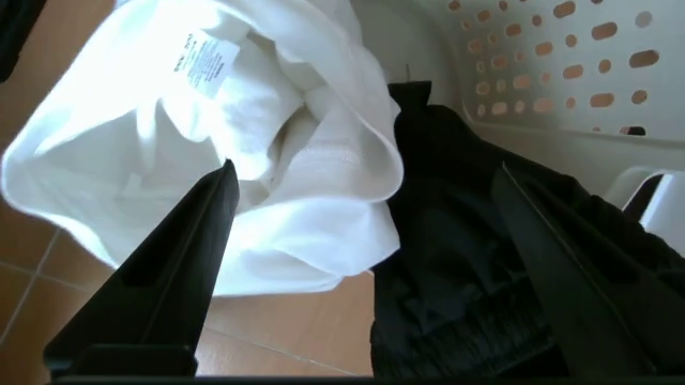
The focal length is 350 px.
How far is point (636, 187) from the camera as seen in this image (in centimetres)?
31.7

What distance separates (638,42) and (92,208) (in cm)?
46.4

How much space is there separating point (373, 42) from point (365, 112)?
373mm

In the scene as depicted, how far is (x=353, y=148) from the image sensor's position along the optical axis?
0.186m

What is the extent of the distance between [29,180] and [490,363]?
0.950 feet

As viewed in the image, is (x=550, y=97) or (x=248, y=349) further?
(x=248, y=349)

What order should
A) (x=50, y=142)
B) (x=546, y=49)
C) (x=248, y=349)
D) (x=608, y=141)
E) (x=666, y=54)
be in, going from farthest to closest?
1. (x=248, y=349)
2. (x=546, y=49)
3. (x=608, y=141)
4. (x=666, y=54)
5. (x=50, y=142)

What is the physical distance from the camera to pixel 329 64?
0.641 feet

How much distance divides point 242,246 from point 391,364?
0.143 metres

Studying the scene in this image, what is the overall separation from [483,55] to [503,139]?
12.3cm

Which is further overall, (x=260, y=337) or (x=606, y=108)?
(x=260, y=337)

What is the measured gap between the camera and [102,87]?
16.7 centimetres

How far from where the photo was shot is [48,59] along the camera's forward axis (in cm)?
42.8

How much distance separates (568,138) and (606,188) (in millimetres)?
79

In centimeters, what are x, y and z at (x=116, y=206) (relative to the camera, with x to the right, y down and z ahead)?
(-12.6, 0.7, 19.4)

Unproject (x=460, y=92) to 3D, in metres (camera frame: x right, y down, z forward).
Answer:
(0.180, -0.154, 0.527)

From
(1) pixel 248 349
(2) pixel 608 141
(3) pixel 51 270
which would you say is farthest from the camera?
(1) pixel 248 349

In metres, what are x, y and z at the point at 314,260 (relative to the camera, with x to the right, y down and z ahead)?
(-0.016, 0.037, 0.197)

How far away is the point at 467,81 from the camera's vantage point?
20.30 inches

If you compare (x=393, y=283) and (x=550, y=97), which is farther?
(x=550, y=97)

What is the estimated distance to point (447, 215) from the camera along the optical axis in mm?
238

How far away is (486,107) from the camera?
0.497m

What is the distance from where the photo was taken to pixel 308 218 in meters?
0.185
